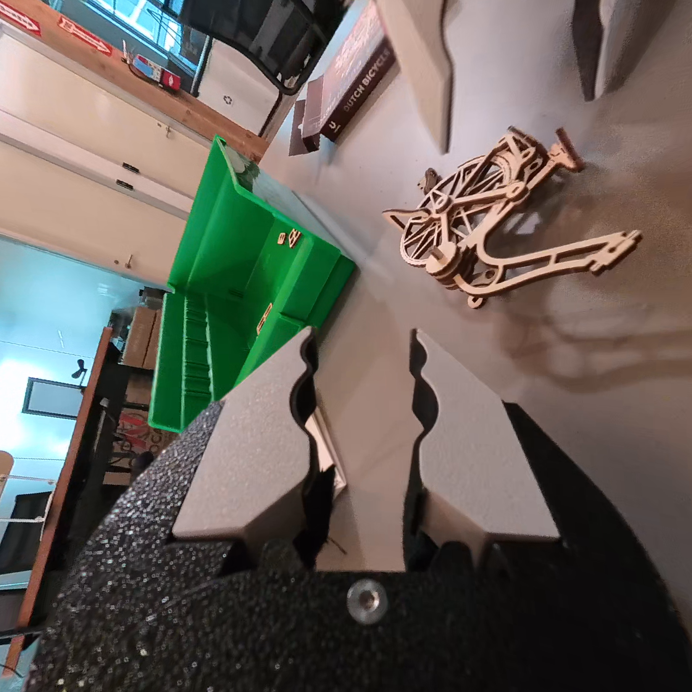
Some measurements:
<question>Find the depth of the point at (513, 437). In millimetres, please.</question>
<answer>About 79 millimetres from the camera.</answer>
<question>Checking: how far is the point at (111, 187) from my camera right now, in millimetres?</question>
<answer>3921 millimetres.</answer>
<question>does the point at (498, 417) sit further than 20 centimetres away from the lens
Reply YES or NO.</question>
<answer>NO.</answer>
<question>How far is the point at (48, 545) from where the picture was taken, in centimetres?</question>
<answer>120.2 centimetres, roughly.</answer>
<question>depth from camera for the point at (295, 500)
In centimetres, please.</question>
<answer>Estimated at 6.8 centimetres.</answer>
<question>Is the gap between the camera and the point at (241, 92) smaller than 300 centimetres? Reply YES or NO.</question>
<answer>NO.</answer>
